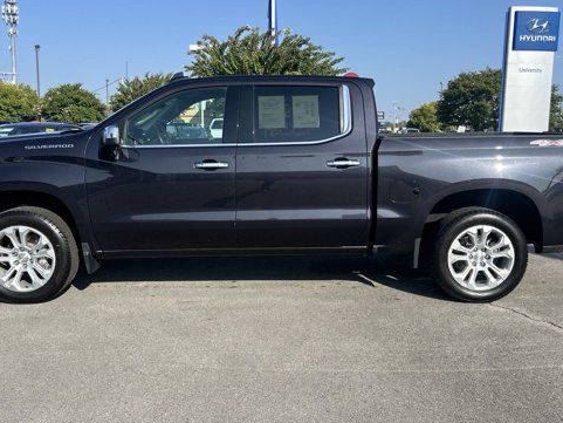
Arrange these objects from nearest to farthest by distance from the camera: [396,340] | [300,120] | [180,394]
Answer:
[180,394] < [396,340] < [300,120]

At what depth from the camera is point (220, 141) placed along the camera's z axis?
4865 millimetres

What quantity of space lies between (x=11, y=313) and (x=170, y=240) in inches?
56.8

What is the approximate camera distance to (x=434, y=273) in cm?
503

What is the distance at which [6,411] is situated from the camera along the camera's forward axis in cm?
320

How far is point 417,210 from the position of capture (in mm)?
4915

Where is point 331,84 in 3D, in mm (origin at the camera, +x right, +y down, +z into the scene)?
(447, -1124, 5035)

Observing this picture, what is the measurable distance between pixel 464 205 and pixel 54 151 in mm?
3660

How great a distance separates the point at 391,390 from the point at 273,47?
16160 mm

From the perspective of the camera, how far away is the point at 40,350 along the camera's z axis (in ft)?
13.2

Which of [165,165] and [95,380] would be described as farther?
[165,165]

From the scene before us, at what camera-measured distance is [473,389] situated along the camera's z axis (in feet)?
11.3

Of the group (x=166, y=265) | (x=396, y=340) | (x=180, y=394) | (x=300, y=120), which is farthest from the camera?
(x=166, y=265)

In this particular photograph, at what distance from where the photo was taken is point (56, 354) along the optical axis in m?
3.95

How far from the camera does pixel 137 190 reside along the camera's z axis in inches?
189

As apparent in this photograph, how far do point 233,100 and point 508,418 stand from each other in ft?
10.6

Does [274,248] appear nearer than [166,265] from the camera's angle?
Yes

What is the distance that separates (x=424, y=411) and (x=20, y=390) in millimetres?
2385

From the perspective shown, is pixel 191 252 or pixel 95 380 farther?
pixel 191 252

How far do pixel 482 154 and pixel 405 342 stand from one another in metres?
1.80

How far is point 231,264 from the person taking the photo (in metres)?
6.31

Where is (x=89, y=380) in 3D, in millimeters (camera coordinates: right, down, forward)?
(-1201, 1054, 3575)

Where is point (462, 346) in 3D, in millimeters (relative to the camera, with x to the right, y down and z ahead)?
(1301, 965, 4088)
